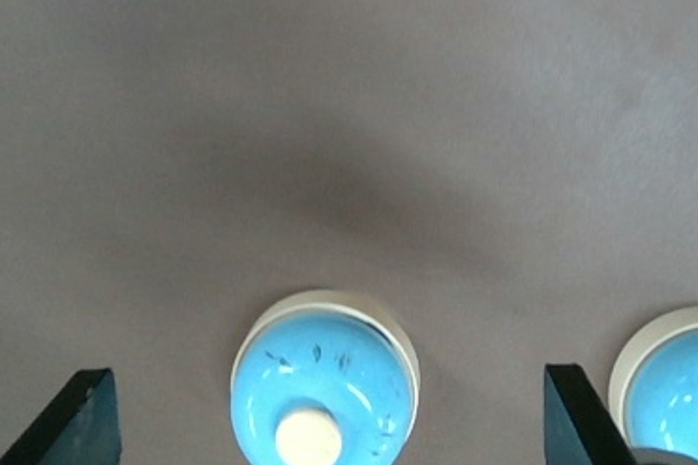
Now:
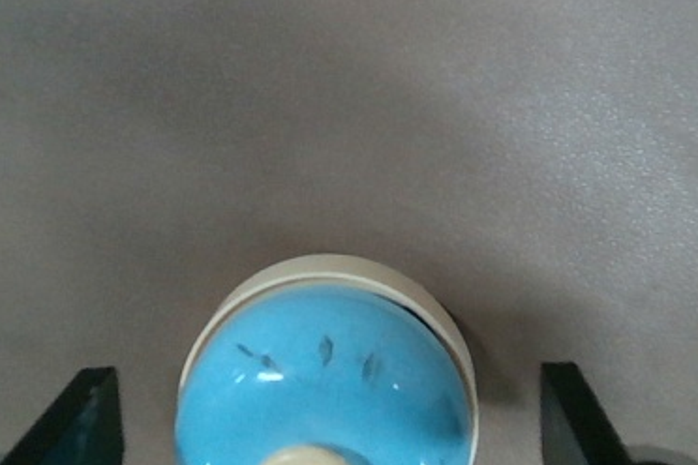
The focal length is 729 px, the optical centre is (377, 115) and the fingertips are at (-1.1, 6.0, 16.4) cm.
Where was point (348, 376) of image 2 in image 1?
[330, 368]
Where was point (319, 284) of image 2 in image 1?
[313, 311]
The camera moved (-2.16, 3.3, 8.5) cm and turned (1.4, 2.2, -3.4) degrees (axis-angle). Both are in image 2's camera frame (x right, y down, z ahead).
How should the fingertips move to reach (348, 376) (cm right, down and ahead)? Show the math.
In image 1: (330, 368)
Lens distortion: small
Without the rotation = (330, 368) rotated by (-1.4, -2.2, 3.4) degrees = (286, 385)
Parallax in x = 286 − 348 = -62 px
Pixels from centre = 286 − 377 = -91 px
Depth = (focal length × move right − pixels from centre × move ahead) / parallax = (729 × (-2.16) − (-91) × 8.5) / (-62) = (-1574.64 − (-773.5)) / (-62) = -801.14 / (-62) = 12.9 cm
Right of the camera = (x − centre x) × depth / focal length = (348 − 377) × 12.9 / 729 = -0.5 cm
Down from the camera = (y − centre y) × depth / focal length = (376 − 115) × 12.9 / 729 = 4.6 cm
From the fingertips = (right, down, depth) − fingertips = (-0.5, 4.6, 12.9) − (-1.1, 6.0, 16.4) = (0.6, -1.4, -3.5) cm
Between the fingers? maybe
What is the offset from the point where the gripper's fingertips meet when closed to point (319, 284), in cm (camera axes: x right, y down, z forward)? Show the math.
In image 1: (313, 311)
Lens distortion: small
Without the rotation = (313, 311) rotated by (-1.4, -2.2, 3.4) degrees = (272, 326)
Parallax in x = 272 − 319 = -47 px
Pixels from centre = 272 − 377 = -105 px
Depth = (focal length × move right − pixels from centre × move ahead) / parallax = (729 × (-2.16) − (-105) × 8.5) / (-47) = (-1574.64 − (-892.5)) / (-47) = -682.14 / (-47) = 14.5 cm
Right of the camera = (x − centre x) × depth / focal length = (319 − 377) × 14.5 / 729 = -1.2 cm
Down from the camera = (y − centre y) × depth / focal length = (284 − 115) × 14.5 / 729 = 3.4 cm
From the fingertips = (right, down, depth) − fingertips = (-1.2, 3.4, 14.5) − (-1.1, 6.0, 16.4) = (-0.1, -2.6, -1.9) cm
Between the fingers? no
